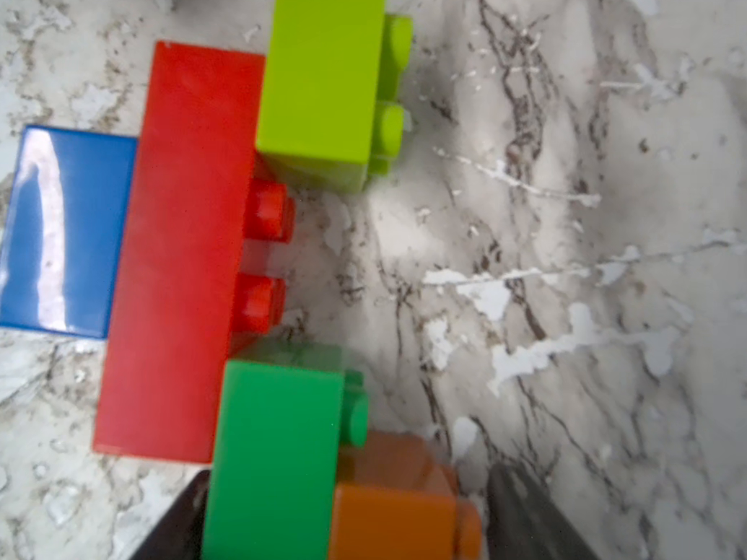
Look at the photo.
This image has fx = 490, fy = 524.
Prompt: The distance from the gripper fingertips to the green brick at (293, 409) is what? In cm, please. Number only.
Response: 3.2

